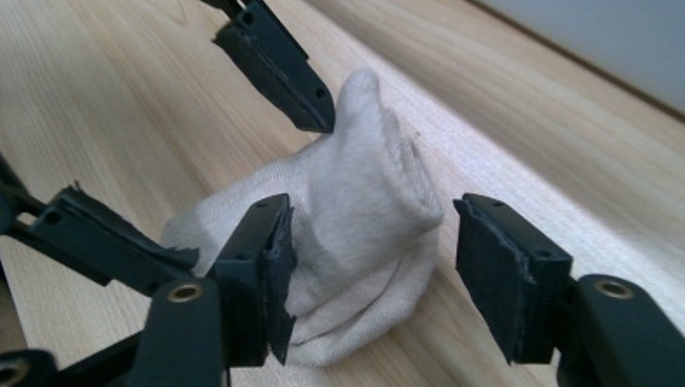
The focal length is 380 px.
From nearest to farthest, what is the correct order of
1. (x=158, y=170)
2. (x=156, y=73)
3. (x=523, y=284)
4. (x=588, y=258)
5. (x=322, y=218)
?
(x=523, y=284)
(x=322, y=218)
(x=588, y=258)
(x=158, y=170)
(x=156, y=73)

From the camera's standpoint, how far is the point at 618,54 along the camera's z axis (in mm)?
121

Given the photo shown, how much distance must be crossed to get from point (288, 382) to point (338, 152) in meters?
0.074

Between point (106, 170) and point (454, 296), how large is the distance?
152mm

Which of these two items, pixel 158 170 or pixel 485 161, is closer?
pixel 485 161

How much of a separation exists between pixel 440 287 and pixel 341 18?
0.128 metres

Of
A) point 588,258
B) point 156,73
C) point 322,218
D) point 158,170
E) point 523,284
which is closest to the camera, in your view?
point 523,284

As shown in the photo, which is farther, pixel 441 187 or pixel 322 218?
pixel 441 187

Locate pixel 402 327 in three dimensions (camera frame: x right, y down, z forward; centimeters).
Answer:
(1.8, 4.1, 11.4)

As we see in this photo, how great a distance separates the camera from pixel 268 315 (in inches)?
2.54

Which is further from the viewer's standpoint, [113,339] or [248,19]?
[113,339]

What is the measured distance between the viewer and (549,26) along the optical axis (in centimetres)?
13.5

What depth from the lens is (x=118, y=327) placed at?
0.436 ft

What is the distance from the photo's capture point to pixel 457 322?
0.112m

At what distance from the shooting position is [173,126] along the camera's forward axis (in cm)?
16.7

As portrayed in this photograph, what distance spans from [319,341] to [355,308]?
0.070 ft

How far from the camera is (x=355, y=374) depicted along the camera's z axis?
111mm

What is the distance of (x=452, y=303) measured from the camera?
0.114m

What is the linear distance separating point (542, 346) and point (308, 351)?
0.062m

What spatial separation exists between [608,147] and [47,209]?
0.160 metres

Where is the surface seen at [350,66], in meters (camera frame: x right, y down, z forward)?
(0.003, -0.054, 0.160)

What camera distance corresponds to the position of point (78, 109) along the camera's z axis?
0.604ft

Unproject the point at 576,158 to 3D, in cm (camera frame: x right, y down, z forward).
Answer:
(7.8, -1.2, 12.5)
